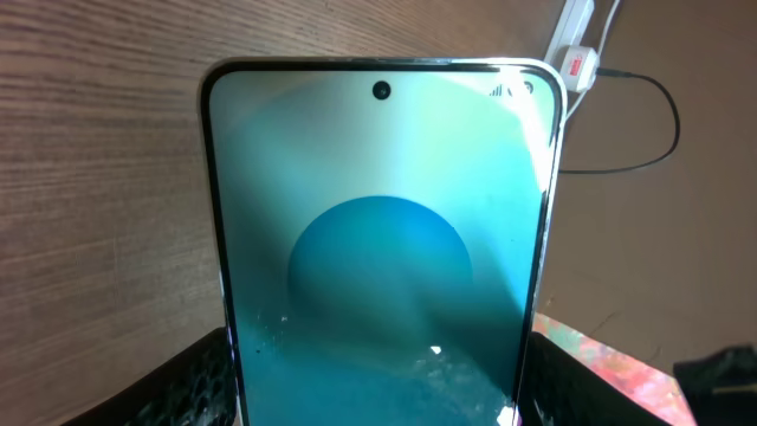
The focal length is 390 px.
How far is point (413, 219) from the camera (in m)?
0.076
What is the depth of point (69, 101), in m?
0.113
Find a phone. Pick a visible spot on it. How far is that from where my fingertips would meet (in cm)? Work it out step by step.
Where the fingertips would meet: at (375, 350), depth: about 9.5 cm
Phone: at (382, 157), depth: about 7.2 cm
Ahead = object depth - fingertip depth = 7.2 - 9.5 = -2.3 cm
Right of the fingertips: about 0.2 cm
Down from the fingertips: about -4.4 cm
Straight-line distance = sqrt(ahead^2 + right^2 + down^2) = sqrt((-2.3)^2 + 0.2^2 + (-4.4)^2) = 5.0 cm
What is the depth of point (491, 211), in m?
0.075
